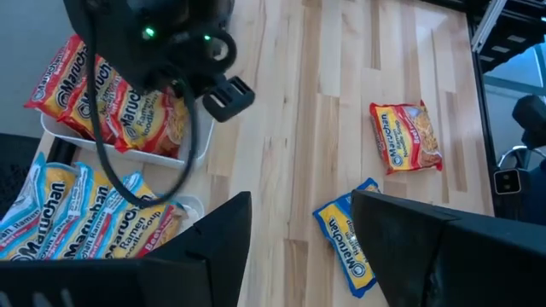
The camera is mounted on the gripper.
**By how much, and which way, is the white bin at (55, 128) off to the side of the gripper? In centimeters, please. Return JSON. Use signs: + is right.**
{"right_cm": -27.0}

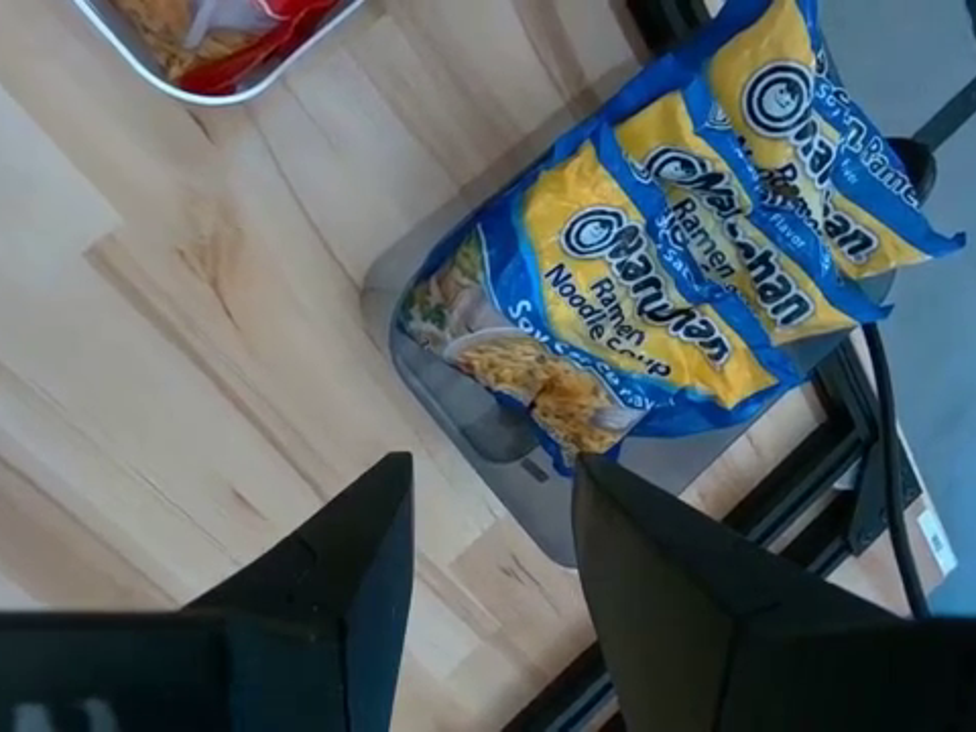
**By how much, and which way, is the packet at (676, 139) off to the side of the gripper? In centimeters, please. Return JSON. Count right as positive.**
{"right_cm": 6.8}

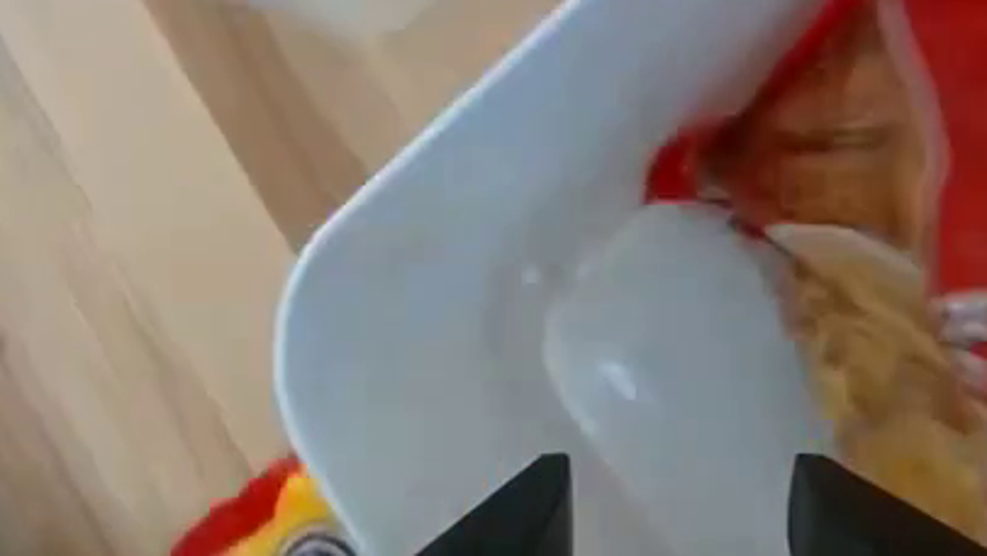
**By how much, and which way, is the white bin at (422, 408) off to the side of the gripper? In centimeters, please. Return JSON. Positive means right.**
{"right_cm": -4.2}

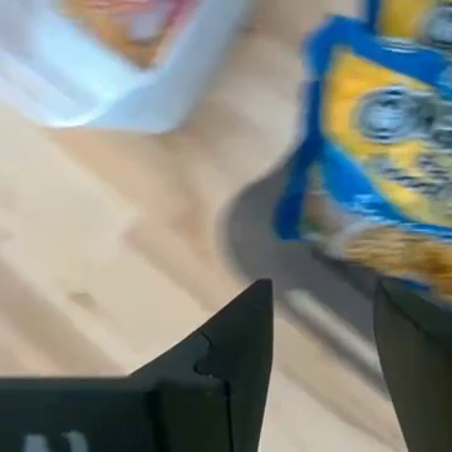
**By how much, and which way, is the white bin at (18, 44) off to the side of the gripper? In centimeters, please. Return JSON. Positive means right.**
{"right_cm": -18.2}

